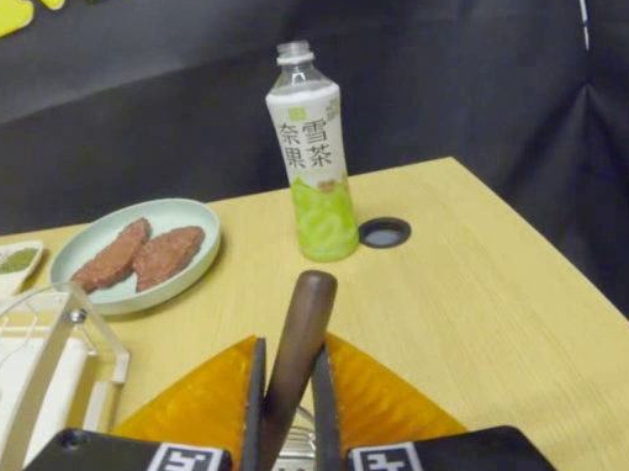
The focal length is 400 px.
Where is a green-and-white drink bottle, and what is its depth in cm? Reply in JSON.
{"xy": [315, 163], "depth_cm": 31.4}
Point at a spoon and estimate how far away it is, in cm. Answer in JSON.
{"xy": [307, 311], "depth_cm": 12.2}
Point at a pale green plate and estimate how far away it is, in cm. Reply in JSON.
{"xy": [83, 255], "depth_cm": 43.6}
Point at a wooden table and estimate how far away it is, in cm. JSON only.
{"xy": [514, 323], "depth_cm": 23.5}
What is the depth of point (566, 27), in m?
0.546
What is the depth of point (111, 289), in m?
0.368
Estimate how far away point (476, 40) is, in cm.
56.4
